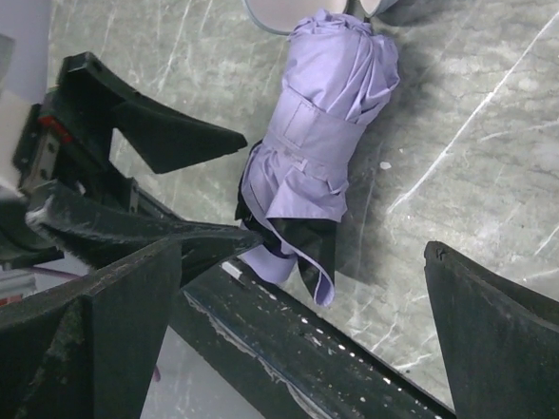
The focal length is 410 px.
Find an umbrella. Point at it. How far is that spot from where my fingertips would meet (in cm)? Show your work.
Where the fingertips would meet: at (301, 246), depth ≈ 14.9 cm
Umbrella: at (338, 78), depth ≈ 23.2 cm
Ahead = object depth − fingertip depth = 23.2 − 14.9 = 8.3 cm
Right of the fingertips ≈ 1.8 cm
Down from the fingertips ≈ -8.4 cm
Straight-line distance = √(ahead² + right² + down²) = √(8.3² + 1.8² + (-8.4)²) = 11.9 cm
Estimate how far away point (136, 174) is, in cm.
48.6
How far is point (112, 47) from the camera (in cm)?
49.1
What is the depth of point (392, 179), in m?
0.279
